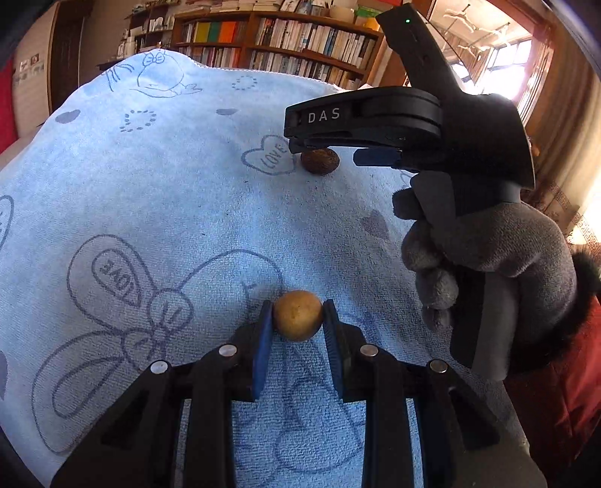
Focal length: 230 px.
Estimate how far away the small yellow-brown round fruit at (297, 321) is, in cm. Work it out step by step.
True size ≈ 2.6 cm
Opposite edges: (297, 290), (297, 341)
Size in the image = 341 − 290 = 51 px
Depth = focal length × true size / size in the image = 230 × 2.6 / 51 = 11.7 cm
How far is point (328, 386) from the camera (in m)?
0.10
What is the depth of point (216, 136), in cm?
22.3
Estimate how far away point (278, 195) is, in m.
0.19
